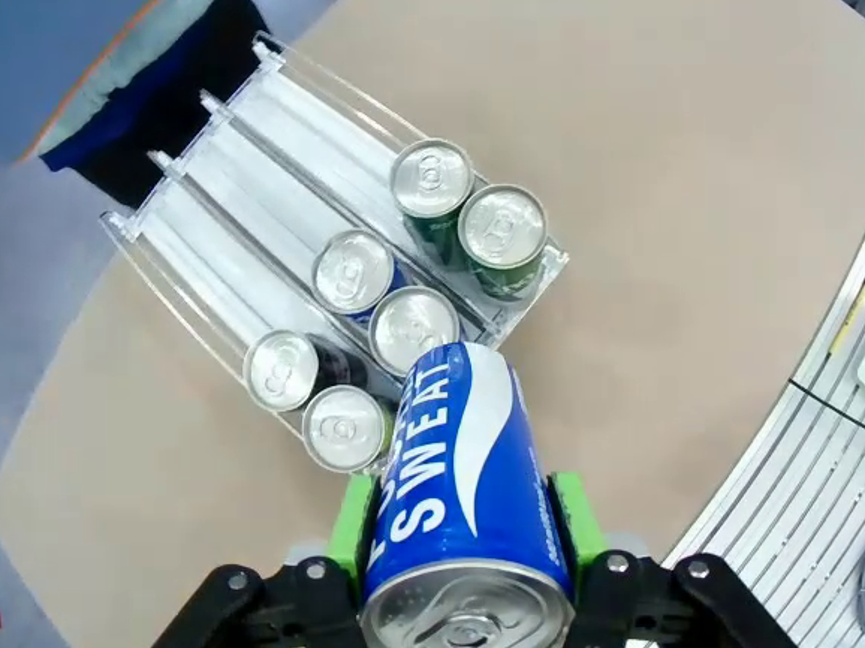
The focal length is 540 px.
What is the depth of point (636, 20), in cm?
47.2
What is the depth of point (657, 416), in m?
0.42
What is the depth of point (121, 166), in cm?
56.8
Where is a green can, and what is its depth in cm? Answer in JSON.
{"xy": [503, 231], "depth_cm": 30.5}
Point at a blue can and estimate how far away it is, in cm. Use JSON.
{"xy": [467, 588], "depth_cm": 9.9}
